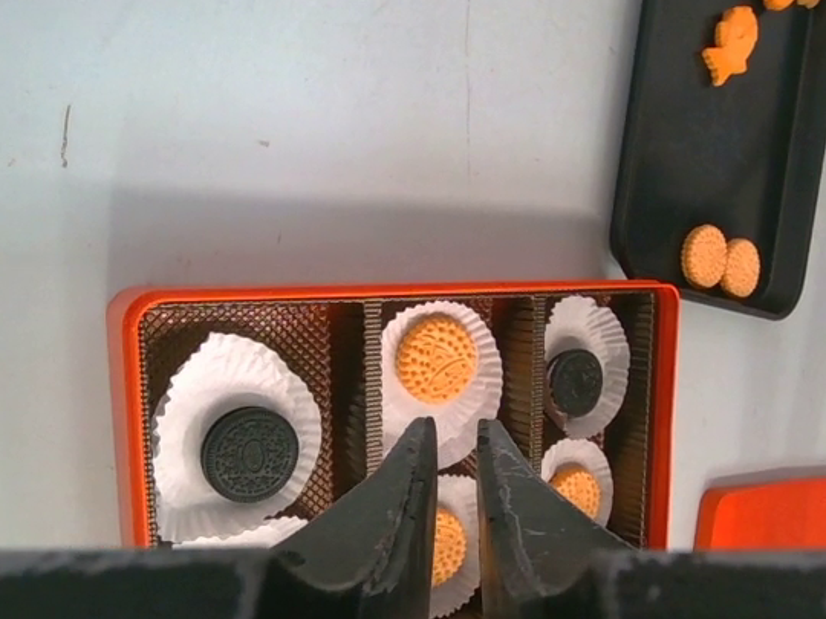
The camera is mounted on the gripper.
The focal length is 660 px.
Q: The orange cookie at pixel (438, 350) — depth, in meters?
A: About 0.367 m
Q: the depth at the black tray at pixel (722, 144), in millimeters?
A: About 518 mm
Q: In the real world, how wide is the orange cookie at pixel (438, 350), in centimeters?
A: About 4.8 cm
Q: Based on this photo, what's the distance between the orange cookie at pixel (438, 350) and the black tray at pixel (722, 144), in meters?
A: About 0.313 m
